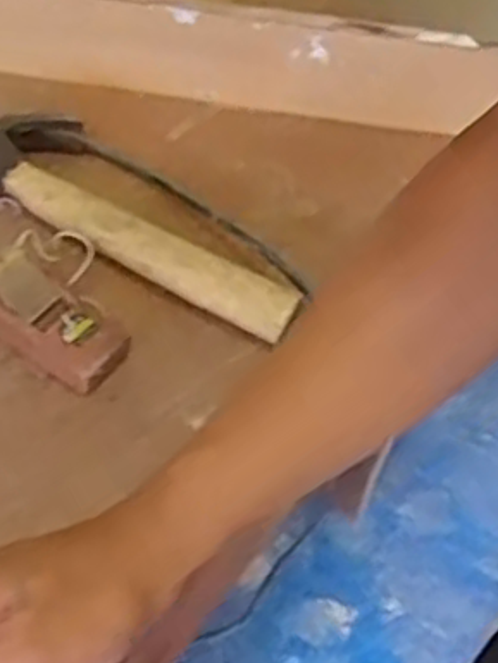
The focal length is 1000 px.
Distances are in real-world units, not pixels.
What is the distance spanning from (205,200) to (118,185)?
0.222 ft

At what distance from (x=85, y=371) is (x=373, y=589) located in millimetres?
897

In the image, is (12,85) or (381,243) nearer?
(381,243)

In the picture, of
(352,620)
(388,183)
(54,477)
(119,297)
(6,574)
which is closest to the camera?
(6,574)

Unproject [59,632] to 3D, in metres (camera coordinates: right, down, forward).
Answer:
(-0.075, 0.118, 0.400)

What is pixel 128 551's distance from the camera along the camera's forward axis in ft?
1.361

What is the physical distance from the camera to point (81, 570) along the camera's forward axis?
1.340ft

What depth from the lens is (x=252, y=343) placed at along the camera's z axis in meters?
0.661

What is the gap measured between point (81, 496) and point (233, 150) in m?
0.311

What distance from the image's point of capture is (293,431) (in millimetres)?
436

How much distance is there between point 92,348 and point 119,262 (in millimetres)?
93

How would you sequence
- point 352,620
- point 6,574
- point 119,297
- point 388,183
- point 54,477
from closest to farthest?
1. point 6,574
2. point 54,477
3. point 119,297
4. point 388,183
5. point 352,620

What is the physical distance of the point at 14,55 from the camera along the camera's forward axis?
0.793 meters

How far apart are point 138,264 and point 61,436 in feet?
0.445

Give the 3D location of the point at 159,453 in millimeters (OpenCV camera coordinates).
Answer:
(-54, 73, 606)

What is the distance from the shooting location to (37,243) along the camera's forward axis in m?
0.683

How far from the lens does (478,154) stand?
42.9 cm

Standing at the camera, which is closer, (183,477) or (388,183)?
(183,477)

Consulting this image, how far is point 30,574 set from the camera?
40.4cm

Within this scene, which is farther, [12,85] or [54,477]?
[12,85]

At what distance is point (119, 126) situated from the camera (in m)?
0.775

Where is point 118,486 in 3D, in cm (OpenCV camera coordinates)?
(-7.7, 9.1, 59.5)

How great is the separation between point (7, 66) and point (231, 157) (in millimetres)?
208
